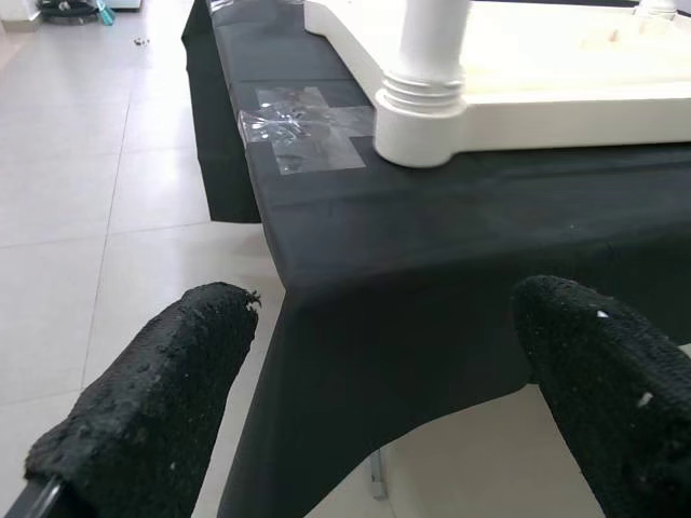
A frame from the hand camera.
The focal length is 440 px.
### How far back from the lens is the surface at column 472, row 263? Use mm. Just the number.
209

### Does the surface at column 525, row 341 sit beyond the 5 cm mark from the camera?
yep

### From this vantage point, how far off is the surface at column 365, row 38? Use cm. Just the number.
38.1

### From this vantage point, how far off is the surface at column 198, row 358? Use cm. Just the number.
7.3

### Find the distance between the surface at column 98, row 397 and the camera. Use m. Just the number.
0.061

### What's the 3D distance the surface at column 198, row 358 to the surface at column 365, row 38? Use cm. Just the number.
37.9

